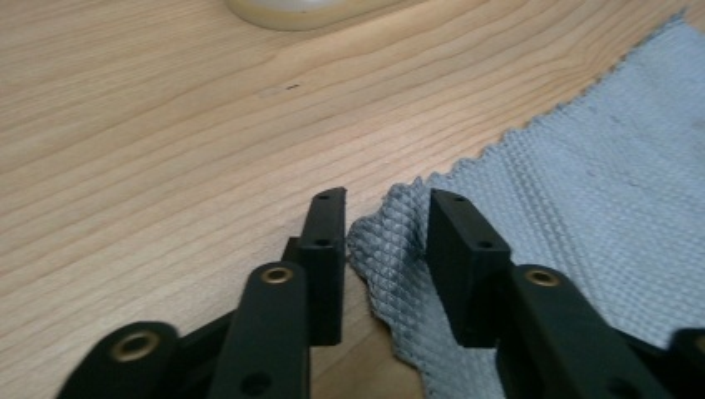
Looking at this photo, what's the depth of the spot at pixel 133,220 (inches)? Return JSON.

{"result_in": 4.4}

From where this photo was taken, how far away is the spot at pixel 439,112 (inches)? Return JSON.

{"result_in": 5.9}

Relative to the camera, is the spot at pixel 602,263 farther off than the spot at pixel 271,291? Return JSON.

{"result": true}

I need the depth offset of the spot at pixel 305,57 relative to the spot at pixel 233,220, please. I need it in inches. Return JSON.

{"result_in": 1.7}

